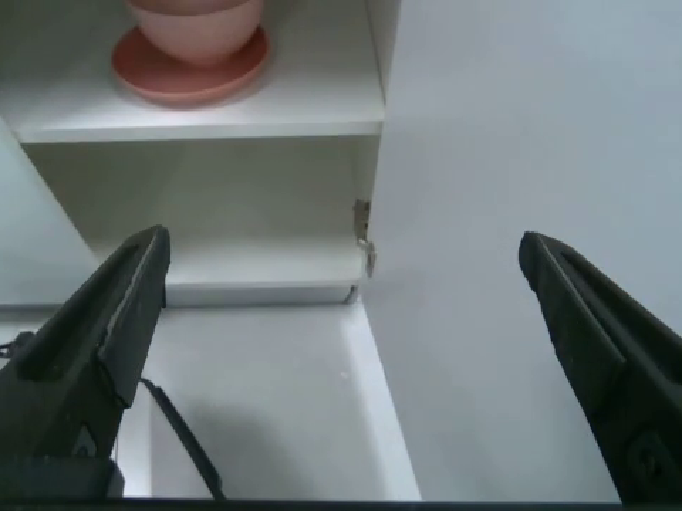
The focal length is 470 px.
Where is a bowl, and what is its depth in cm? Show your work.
Position in the image: (193, 23)
Edge pixels: (142, 32), (253, 32)
Apparent size = 253 − 142 = 111 px
True size ≈ 11.6 cm
Depth = focal length × true size ÷ apparent size = 470 × 11.6 ÷ 111 = 49.1 cm
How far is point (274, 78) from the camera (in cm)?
52.7
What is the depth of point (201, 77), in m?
0.493
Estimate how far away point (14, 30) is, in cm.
56.4
